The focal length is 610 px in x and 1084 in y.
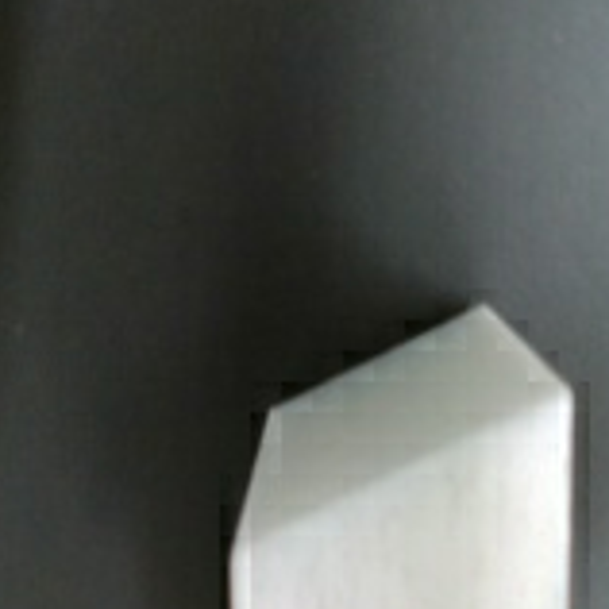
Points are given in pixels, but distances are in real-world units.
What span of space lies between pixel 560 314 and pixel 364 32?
41mm

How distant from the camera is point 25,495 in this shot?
0.319 ft

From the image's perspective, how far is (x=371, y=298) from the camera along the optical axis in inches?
3.77

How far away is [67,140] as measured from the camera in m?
0.09

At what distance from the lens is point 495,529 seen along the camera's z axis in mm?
59

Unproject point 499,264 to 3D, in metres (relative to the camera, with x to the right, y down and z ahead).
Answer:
(0.031, -0.004, 0.096)

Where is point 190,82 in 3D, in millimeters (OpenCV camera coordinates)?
(-16, -18, 91)

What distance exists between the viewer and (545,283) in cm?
9.7

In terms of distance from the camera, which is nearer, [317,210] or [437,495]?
[437,495]

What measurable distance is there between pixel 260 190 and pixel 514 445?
0.05 m

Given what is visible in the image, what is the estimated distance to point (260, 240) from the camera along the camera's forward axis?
0.309 feet

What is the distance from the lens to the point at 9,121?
9.0cm

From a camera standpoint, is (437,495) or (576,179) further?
(576,179)

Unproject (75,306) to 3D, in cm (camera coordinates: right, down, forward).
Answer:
(-3.4, 0.0, 9.4)

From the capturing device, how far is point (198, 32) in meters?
0.09

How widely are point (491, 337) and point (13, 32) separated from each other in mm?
69

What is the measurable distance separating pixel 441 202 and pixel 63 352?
0.194 feet

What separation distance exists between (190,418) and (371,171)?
0.117 feet

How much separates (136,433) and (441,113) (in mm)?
55

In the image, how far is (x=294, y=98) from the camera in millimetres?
92
